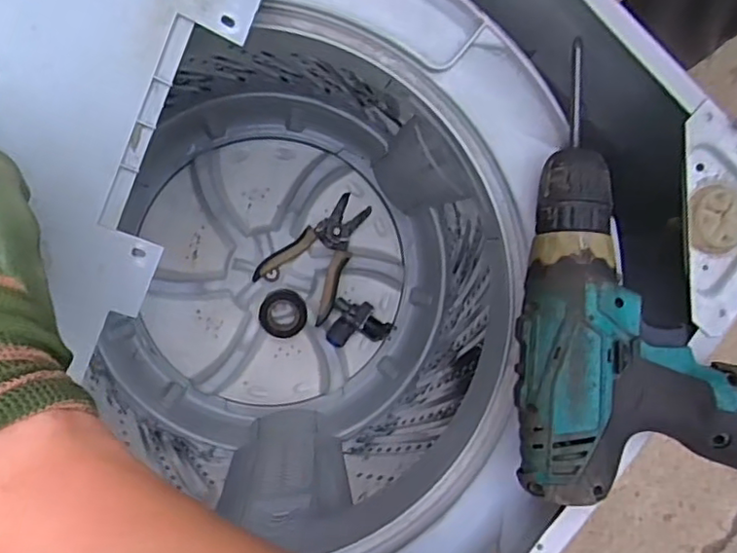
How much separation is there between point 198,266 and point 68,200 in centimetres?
43.7

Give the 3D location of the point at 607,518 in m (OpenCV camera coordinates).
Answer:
(0.467, 0.473, 1.210)

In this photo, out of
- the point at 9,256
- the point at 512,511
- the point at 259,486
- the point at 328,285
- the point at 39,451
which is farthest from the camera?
the point at 328,285

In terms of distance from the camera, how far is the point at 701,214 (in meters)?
0.360

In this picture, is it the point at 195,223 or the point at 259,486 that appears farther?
the point at 195,223

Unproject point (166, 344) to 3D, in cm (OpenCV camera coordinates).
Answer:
(-24.6, 8.2, 75.4)

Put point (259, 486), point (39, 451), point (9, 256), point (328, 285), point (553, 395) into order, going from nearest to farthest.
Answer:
point (39, 451) → point (9, 256) → point (553, 395) → point (259, 486) → point (328, 285)

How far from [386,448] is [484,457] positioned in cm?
24.0

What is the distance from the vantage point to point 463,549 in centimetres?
38.5

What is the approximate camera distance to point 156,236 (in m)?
0.744

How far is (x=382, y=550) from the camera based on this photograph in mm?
393

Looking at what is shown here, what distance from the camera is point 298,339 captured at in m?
0.779

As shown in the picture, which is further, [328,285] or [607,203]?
[328,285]

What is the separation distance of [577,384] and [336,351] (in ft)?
1.515

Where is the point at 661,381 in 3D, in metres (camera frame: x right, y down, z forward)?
(0.153, 0.055, 0.322)

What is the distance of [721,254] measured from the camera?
0.364 m

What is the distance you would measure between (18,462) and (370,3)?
291 millimetres

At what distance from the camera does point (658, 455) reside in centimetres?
123.3

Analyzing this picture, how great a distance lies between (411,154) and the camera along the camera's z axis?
690 millimetres

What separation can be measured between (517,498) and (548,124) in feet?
0.754

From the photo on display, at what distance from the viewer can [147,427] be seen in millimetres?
645

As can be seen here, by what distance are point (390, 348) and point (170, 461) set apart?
0.965ft
